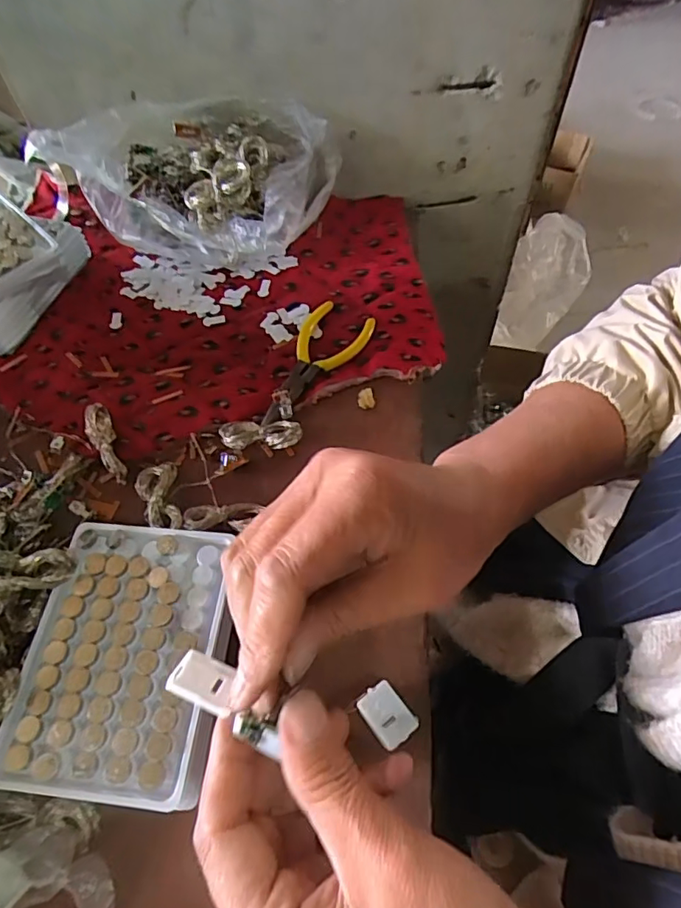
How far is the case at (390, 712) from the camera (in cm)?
27.1
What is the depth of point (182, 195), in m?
0.396
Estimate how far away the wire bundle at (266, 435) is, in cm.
35.5
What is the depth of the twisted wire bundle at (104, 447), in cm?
35.2
